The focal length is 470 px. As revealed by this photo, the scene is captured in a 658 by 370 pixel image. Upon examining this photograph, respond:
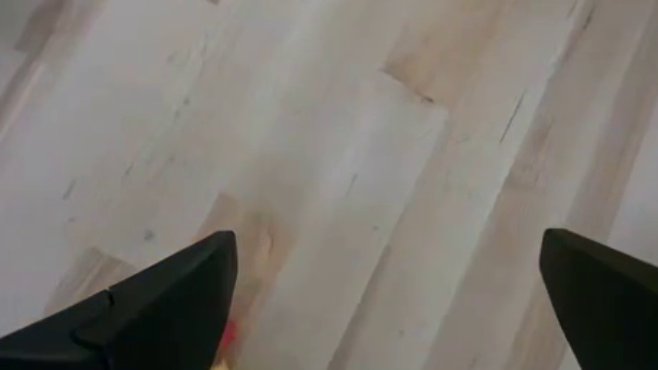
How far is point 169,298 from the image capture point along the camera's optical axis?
3.05 inches

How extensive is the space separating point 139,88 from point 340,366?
0.548 ft

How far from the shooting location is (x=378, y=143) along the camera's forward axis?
24.2 cm

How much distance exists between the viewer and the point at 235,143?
0.752 feet

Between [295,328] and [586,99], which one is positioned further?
[586,99]

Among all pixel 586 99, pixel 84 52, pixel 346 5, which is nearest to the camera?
pixel 84 52

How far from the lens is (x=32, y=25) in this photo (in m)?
0.213

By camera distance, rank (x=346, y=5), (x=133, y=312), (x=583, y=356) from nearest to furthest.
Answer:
(x=133, y=312) < (x=583, y=356) < (x=346, y=5)

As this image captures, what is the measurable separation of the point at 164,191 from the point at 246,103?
0.057 m

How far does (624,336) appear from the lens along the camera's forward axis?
0.078 m

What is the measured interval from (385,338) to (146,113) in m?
0.162

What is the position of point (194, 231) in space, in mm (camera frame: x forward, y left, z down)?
(226, 63, 22)

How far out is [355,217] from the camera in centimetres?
24.0

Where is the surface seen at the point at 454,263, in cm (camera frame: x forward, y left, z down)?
(25.0, -6.8, 4.2)

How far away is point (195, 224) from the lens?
8.90 inches

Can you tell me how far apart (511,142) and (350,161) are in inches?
3.65

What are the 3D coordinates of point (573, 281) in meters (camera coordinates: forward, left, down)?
(0.092, -0.049, 0.019)

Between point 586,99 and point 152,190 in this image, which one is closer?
point 152,190

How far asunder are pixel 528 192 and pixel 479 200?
31mm

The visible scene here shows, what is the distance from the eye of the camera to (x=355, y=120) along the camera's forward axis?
0.240 metres

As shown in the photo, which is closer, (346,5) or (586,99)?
(346,5)

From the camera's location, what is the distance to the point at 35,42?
8.40 inches

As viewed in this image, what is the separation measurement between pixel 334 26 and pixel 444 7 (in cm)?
6.3
